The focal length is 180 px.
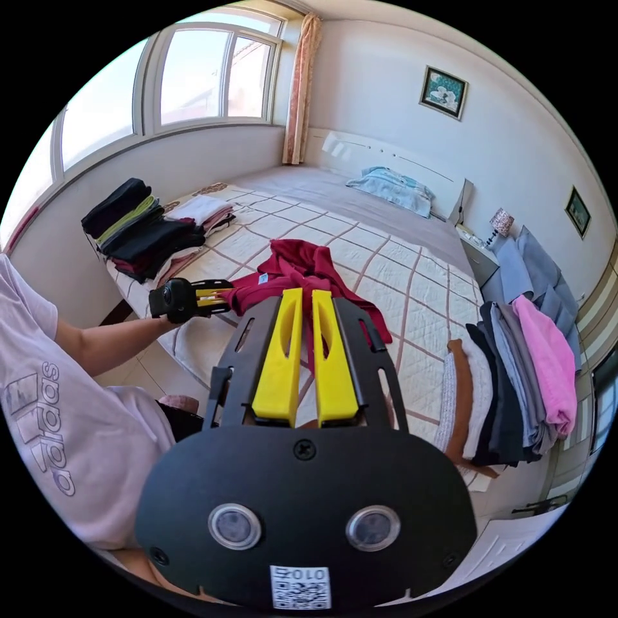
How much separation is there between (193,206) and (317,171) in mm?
1615

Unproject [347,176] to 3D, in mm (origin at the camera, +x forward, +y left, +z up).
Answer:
(1680, -433, 1579)

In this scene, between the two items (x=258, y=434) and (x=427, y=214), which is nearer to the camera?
(x=258, y=434)

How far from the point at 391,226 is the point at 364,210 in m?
0.241

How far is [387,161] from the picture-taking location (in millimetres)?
1460

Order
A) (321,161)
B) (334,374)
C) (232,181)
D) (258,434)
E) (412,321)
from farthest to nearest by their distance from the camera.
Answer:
1. (321,161)
2. (232,181)
3. (412,321)
4. (334,374)
5. (258,434)

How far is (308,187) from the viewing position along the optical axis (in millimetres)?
1274

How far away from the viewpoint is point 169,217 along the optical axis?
0.600 metres

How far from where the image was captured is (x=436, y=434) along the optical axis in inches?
12.96

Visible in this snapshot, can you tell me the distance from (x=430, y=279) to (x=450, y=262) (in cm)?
35.8

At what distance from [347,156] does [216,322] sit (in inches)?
91.64

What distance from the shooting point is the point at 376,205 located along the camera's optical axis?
123.1cm

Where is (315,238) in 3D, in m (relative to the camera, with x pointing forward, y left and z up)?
(0.770, -0.023, 0.345)

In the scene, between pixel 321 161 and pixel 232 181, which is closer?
pixel 232 181

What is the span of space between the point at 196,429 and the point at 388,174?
7.582 ft

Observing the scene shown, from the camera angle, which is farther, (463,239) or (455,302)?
(463,239)

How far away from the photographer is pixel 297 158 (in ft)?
5.486

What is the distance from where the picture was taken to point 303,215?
90.7 centimetres

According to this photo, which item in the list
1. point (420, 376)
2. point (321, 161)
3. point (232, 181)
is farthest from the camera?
point (321, 161)

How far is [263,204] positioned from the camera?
959 mm

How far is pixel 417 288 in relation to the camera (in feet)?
2.183

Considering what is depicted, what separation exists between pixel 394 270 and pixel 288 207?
70.4 centimetres

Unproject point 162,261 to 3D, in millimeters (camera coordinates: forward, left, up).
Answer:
(488, 511, 189)
